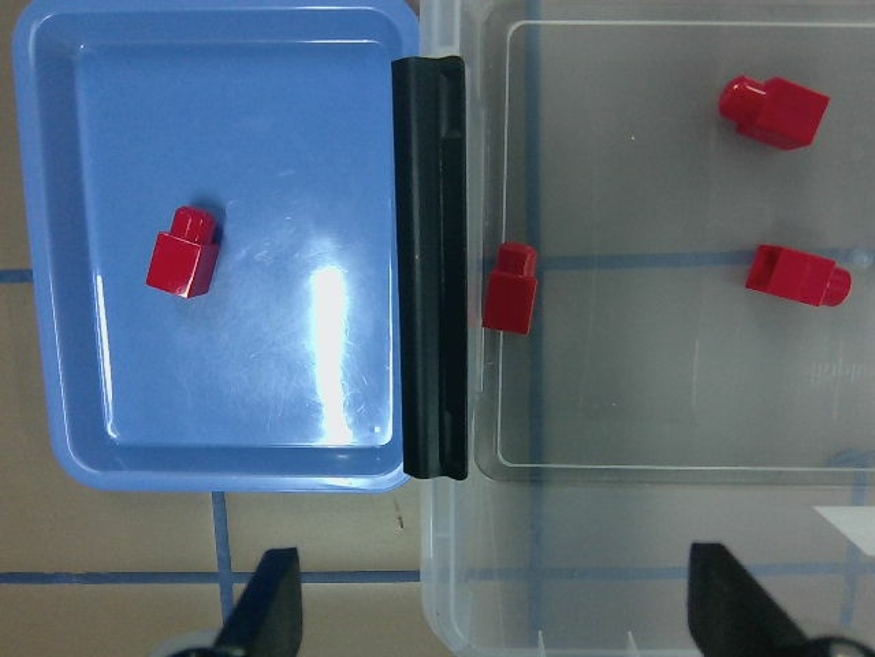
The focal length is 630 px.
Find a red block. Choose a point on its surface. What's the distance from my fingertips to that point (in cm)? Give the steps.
Where the fingertips would meet: pixel (490, 558), depth ≈ 16.0 cm
Red block: pixel (512, 288), depth ≈ 40.6 cm
Ahead = object depth - fingertip depth = 40.6 - 16.0 = 24.6 cm
Right of the fingertips ≈ 3.3 cm
Down from the fingertips ≈ -8.5 cm
Total distance = sqrt(ahead^2 + right^2 + down^2) = sqrt(24.6^2 + 3.3^2 + (-8.5)^2) = 26.2 cm
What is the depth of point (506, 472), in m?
0.465
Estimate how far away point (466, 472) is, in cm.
28.0
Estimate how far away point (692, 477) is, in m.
0.463
